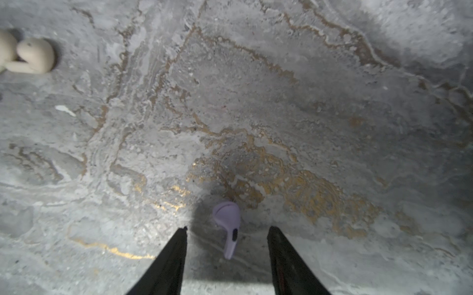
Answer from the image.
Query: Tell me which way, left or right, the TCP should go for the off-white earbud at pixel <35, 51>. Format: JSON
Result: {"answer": "left"}
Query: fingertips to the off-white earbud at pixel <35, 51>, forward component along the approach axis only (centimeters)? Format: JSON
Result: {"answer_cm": 5.0}
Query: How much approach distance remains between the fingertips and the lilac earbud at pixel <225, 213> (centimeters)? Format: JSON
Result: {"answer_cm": 0.9}
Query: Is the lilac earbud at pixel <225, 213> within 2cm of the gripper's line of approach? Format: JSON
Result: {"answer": true}
